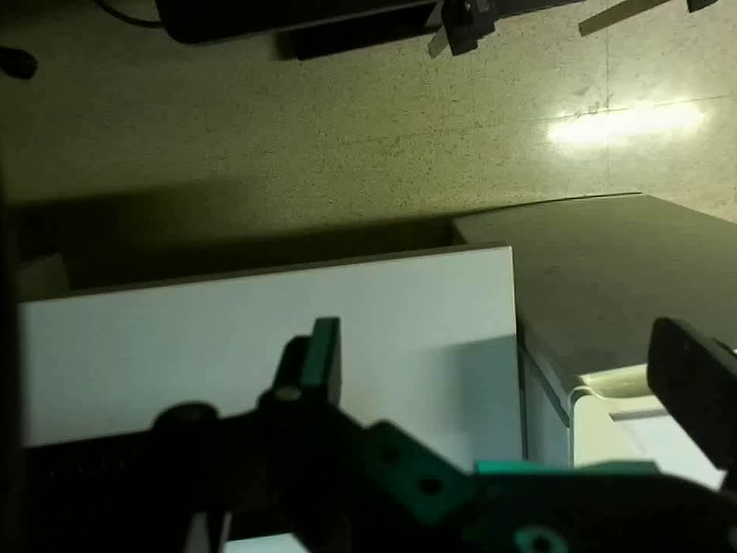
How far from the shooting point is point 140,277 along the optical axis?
1.519 m

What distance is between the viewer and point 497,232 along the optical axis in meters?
1.202

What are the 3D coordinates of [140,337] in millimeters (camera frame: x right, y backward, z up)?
(-289, -727, -78)

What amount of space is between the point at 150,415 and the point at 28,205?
39.26 inches

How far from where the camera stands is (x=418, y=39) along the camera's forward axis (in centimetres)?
133.2

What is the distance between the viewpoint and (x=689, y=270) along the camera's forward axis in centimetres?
82.2

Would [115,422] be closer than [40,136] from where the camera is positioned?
Yes

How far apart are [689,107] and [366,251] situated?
2.869ft

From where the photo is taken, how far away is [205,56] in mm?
1364

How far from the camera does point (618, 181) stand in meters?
1.405

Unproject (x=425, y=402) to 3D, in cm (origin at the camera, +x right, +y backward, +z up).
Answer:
(7.5, -73.2, -16.4)

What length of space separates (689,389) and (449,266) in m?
0.546

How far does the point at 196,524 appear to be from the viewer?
0.083 meters

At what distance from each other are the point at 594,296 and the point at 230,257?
39.02 inches

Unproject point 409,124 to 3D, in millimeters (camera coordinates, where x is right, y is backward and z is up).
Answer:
(102, -1383, 375)

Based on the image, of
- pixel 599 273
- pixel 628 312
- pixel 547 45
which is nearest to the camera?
pixel 628 312

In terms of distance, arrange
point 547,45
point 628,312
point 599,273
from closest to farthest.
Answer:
point 628,312, point 599,273, point 547,45

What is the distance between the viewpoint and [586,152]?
138.9cm

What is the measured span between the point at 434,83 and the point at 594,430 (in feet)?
3.315

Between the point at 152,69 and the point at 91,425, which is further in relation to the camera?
the point at 152,69

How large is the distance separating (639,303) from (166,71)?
118.8 centimetres

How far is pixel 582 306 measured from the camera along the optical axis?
745 mm

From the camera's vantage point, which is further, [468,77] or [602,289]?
[468,77]
